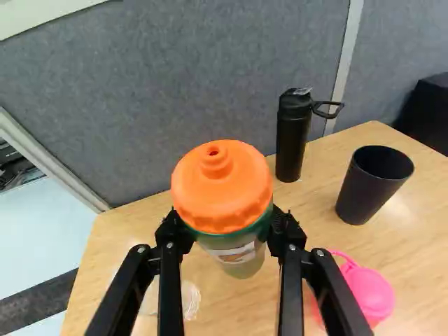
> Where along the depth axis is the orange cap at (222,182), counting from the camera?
Depth: 9.6 centimetres.
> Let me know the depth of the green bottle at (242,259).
Somewhere near 14.1 centimetres.
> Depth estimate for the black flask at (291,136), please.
About 38.3 centimetres.
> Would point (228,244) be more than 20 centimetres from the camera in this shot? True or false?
False
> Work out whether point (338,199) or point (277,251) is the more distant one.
Point (338,199).
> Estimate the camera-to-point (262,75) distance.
I'd estimate 44.0 centimetres.
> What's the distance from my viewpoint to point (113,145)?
That's 44.2 centimetres.
